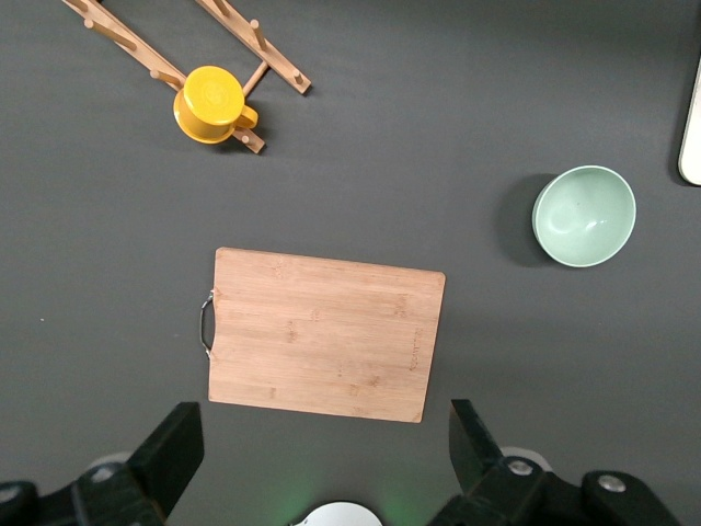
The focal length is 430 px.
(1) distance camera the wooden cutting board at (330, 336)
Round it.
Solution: Looks like 63 cm.
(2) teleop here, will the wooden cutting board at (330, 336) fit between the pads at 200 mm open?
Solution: no
